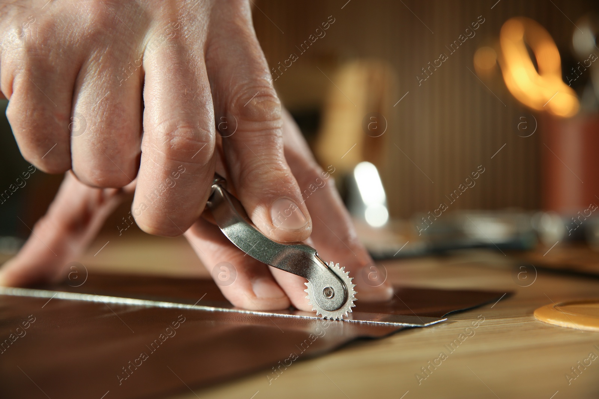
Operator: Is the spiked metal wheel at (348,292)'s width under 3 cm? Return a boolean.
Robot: true
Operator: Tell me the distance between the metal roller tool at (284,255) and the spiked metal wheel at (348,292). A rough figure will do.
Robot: 2 cm
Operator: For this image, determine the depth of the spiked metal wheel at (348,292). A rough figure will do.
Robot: 18 cm
